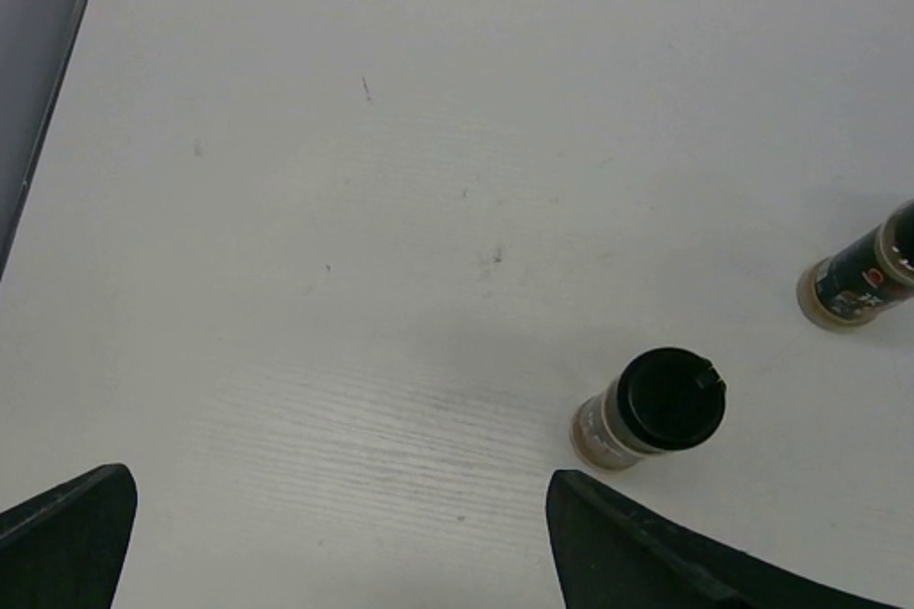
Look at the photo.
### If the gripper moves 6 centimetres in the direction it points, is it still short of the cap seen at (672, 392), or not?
yep

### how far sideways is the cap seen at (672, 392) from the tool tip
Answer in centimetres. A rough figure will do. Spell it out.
right: twelve centimetres

